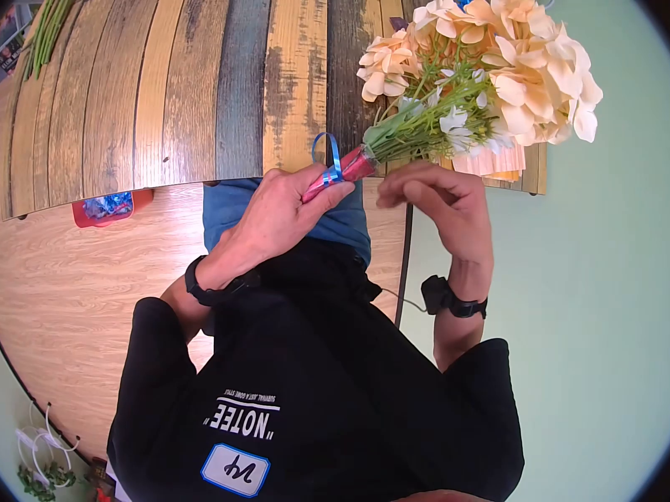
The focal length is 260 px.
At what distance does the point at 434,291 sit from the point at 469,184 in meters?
0.171

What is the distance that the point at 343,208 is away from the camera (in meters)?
0.571

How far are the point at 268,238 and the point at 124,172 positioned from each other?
206 millimetres

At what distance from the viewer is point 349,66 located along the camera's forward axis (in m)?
0.282

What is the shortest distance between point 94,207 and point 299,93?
931 millimetres

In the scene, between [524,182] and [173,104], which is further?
[524,182]

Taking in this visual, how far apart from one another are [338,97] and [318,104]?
30mm

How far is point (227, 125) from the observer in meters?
0.258

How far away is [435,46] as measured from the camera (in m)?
0.202

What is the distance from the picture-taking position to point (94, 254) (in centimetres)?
75.7

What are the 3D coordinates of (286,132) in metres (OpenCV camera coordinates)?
(-0.057, -0.142, 0.285)

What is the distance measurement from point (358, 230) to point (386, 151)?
1.118 ft

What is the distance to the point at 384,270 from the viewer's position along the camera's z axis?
131.0 cm

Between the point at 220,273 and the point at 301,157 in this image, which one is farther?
the point at 301,157

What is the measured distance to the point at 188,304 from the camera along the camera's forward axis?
279mm

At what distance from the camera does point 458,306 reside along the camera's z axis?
323mm

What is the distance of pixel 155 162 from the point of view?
0.236m

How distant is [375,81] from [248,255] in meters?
0.232

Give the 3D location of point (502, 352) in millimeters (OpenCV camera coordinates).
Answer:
(235, 142, 284)

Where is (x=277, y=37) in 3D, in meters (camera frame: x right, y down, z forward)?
(-0.070, -0.272, 0.239)
